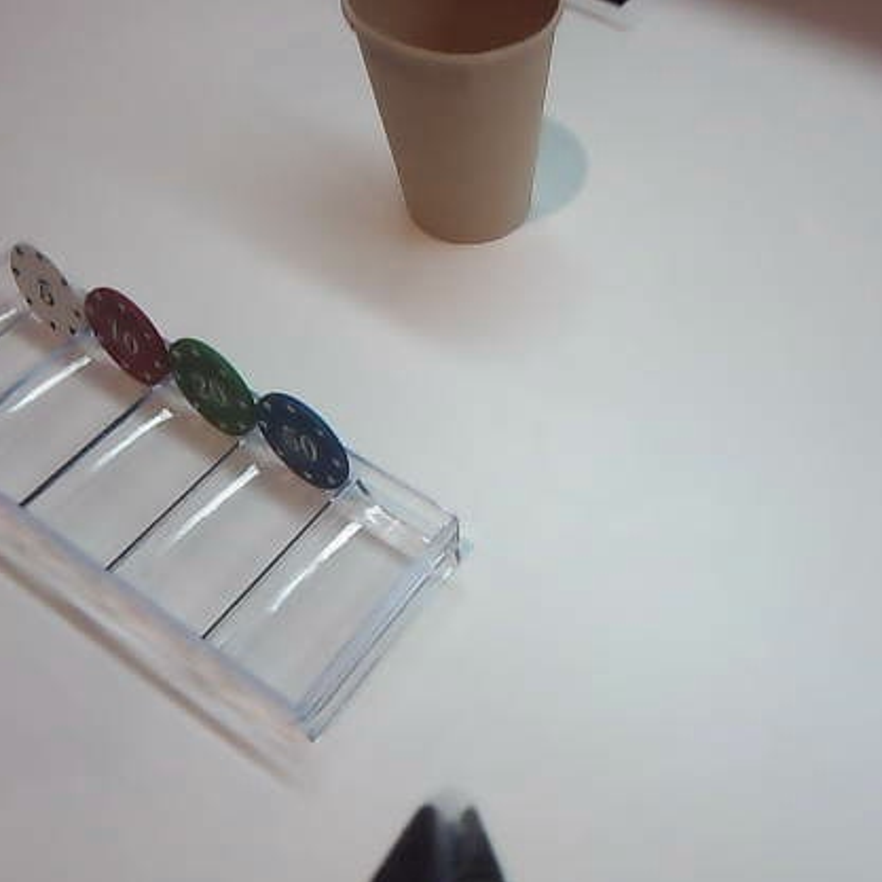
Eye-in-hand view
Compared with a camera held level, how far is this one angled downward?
55 deg

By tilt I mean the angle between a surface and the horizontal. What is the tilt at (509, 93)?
79 deg

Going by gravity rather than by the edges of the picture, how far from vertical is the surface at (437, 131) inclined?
9 deg

